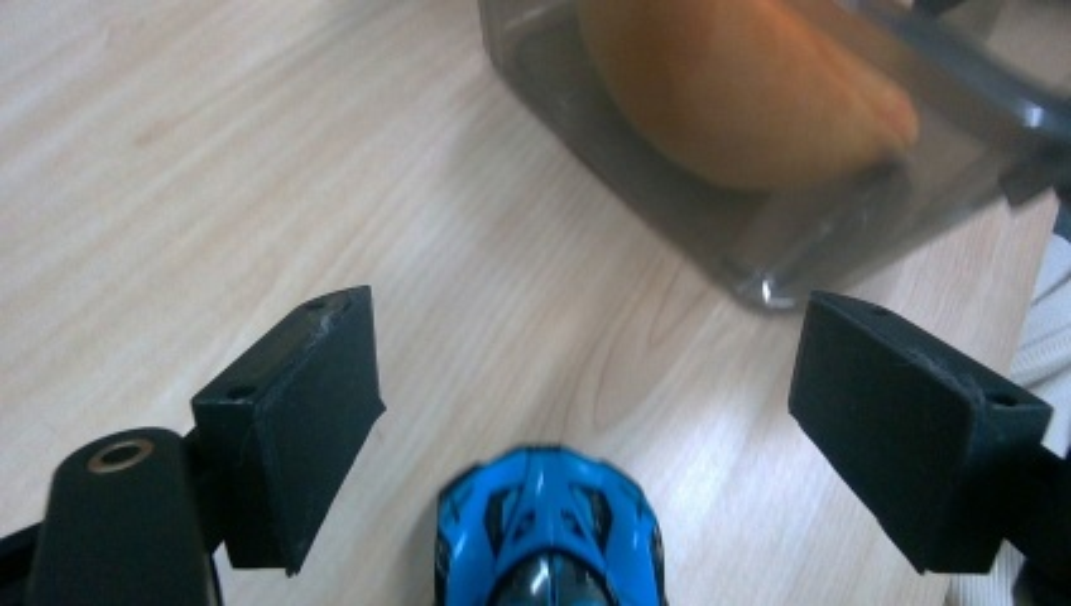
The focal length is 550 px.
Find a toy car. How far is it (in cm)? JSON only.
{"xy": [549, 523], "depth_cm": 16.1}
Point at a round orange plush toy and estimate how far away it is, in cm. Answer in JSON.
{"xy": [741, 92], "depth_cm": 16.6}
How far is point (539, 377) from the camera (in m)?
0.203
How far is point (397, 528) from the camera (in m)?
0.178
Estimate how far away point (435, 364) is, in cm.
20.2
